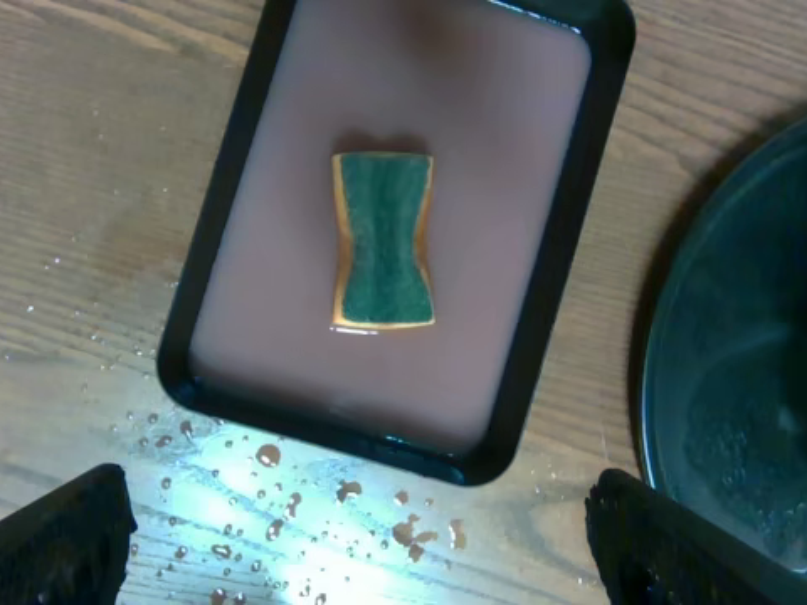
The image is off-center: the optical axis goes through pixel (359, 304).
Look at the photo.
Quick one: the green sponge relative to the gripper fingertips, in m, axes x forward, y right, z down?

(0.189, 0.011, -0.098)

